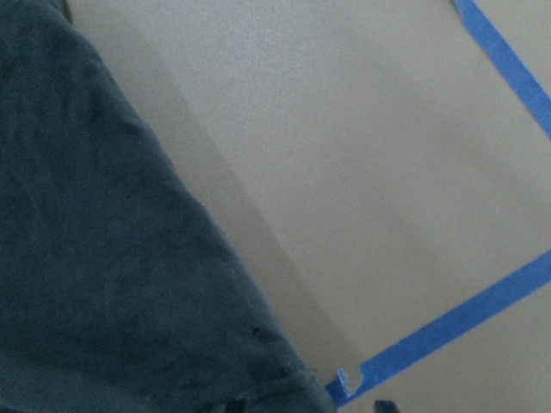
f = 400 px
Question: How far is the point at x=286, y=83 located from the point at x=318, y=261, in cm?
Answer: 8.0 cm

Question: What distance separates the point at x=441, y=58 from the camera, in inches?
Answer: 6.7 in

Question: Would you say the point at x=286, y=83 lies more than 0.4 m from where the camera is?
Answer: nope

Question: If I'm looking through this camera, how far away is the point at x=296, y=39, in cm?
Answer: 18.0 cm

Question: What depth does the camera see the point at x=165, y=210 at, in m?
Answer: 0.165 m

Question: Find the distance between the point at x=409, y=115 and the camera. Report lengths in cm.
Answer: 16.9 cm

